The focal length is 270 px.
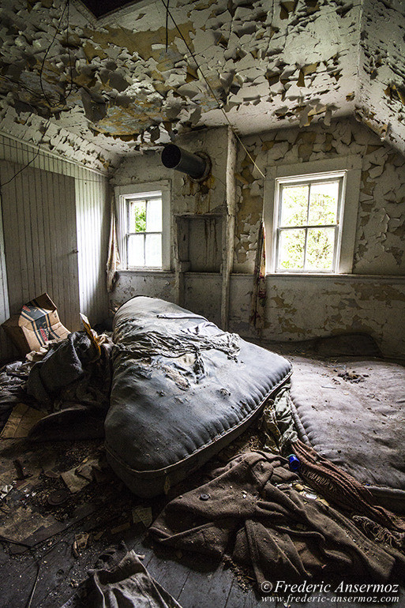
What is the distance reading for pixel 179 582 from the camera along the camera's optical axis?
1.01 metres

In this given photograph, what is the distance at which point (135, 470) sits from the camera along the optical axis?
1271 mm

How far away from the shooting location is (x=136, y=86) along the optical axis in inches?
116

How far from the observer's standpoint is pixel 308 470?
150cm

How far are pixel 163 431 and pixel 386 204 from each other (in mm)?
3694

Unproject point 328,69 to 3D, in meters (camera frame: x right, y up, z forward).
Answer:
(1.20, 2.24, 2.58)

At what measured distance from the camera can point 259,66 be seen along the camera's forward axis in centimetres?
255

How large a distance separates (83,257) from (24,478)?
142 inches

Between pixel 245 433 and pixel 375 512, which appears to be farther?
pixel 245 433

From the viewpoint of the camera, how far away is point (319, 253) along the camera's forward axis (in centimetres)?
379

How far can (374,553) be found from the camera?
42.9 inches

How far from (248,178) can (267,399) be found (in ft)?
10.8

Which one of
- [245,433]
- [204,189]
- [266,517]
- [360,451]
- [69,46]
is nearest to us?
[266,517]

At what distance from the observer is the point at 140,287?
486cm

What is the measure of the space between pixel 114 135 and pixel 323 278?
146 inches

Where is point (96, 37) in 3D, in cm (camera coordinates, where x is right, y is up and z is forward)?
(-87, 219, 222)

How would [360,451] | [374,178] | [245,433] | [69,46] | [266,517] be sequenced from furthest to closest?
[374,178] → [69,46] → [245,433] → [360,451] → [266,517]

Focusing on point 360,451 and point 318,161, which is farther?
point 318,161

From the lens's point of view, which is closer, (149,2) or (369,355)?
(149,2)

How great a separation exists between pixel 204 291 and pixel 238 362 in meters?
2.26

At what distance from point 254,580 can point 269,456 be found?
62 centimetres

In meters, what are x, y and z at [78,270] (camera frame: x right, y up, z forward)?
(-1.99, 0.54, 4.32)

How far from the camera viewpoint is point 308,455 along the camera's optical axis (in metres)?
1.58
